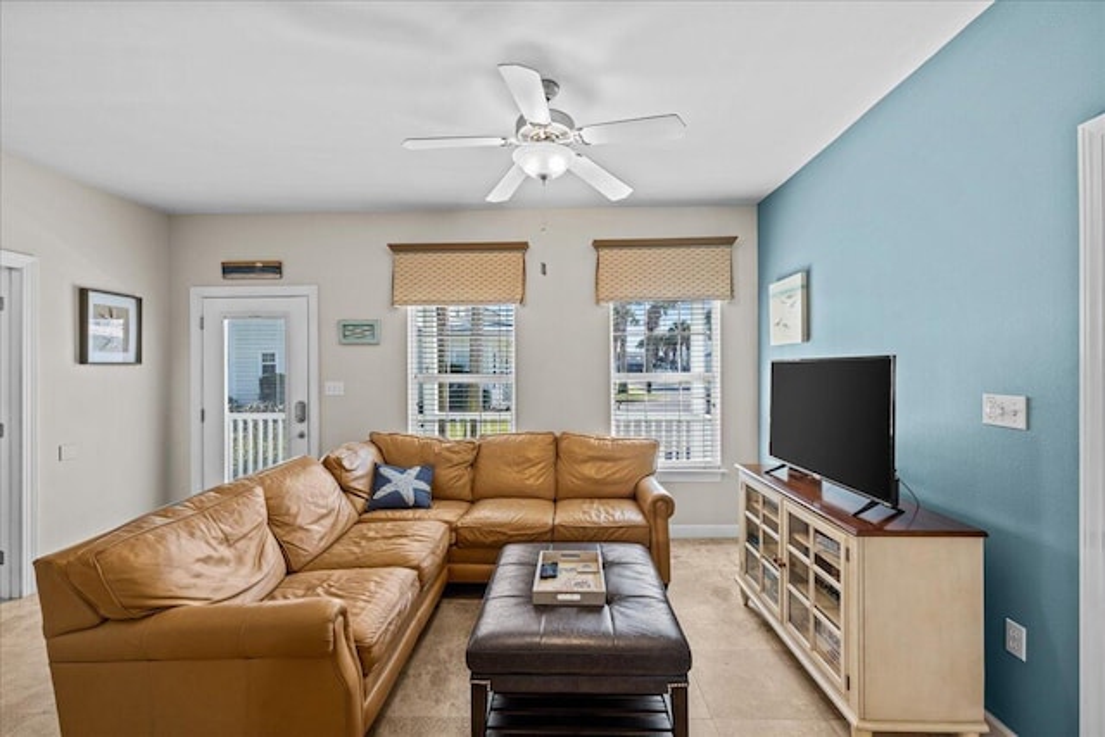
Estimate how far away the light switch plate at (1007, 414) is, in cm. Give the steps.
Edges: (981, 411), (1028, 411)
Physical size ≈ 16.1 cm
Size in pixels = 1028 − 981 = 47 px
Focal length ≈ 550 px
Depth = focal length × physical size / size in pixels = 550 × 16.1 / 47 = 188.4 cm
